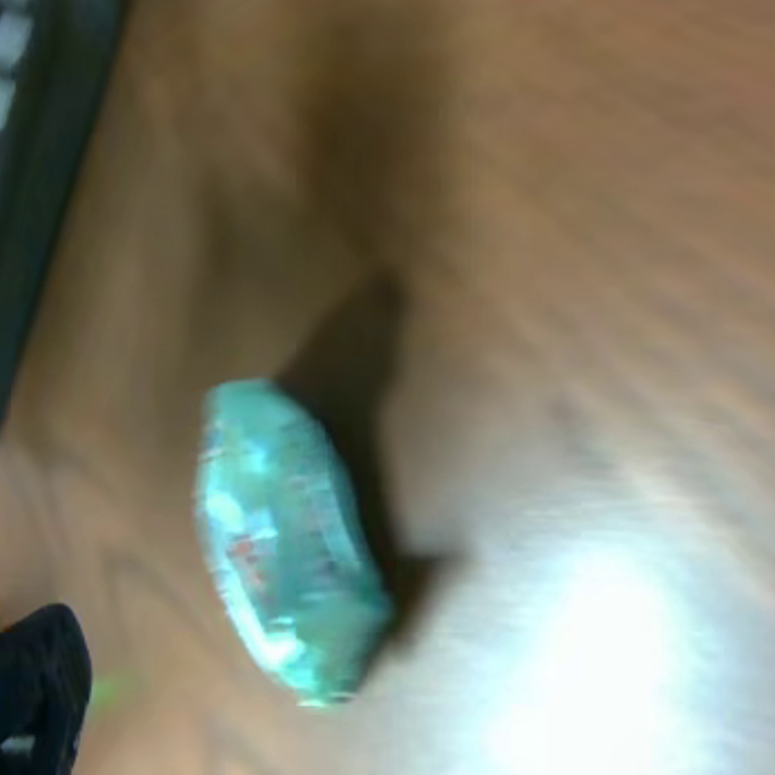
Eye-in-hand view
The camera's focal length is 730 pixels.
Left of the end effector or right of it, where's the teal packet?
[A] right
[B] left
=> [B]
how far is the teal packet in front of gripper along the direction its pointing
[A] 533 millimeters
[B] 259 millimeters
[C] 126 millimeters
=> [C]
